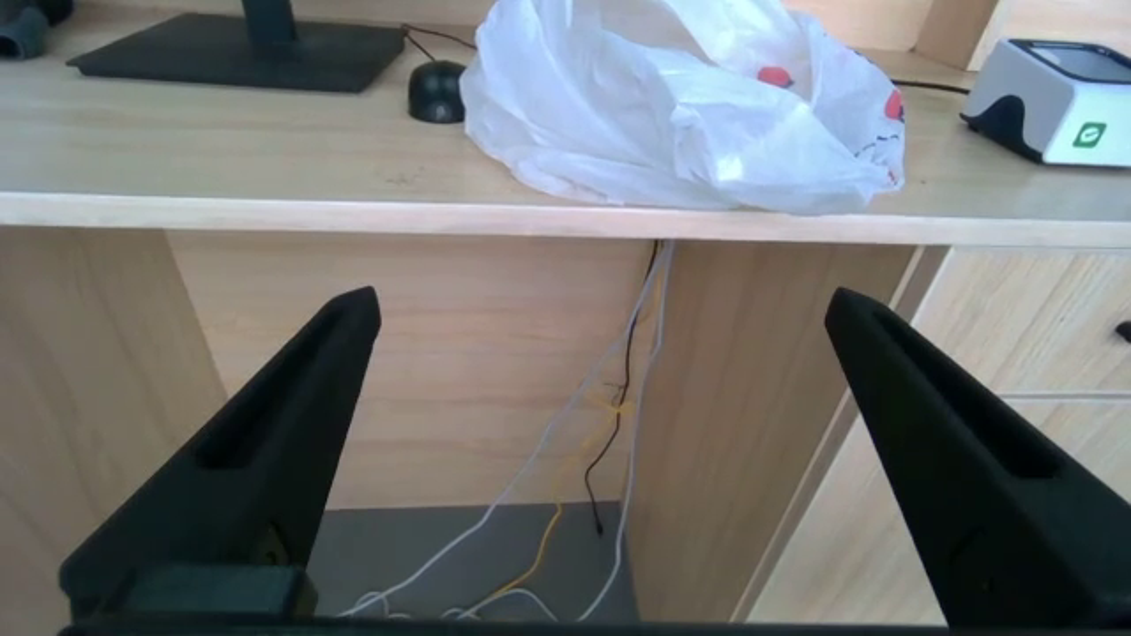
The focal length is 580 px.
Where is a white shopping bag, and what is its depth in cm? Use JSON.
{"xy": [681, 98], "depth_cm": 28.9}
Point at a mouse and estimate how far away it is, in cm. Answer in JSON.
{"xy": [437, 89], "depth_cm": 41.6}
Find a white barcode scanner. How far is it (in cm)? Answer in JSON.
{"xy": [1052, 98], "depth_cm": 40.5}
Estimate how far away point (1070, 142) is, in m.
0.41
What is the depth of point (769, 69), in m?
0.44
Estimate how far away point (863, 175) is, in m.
0.29
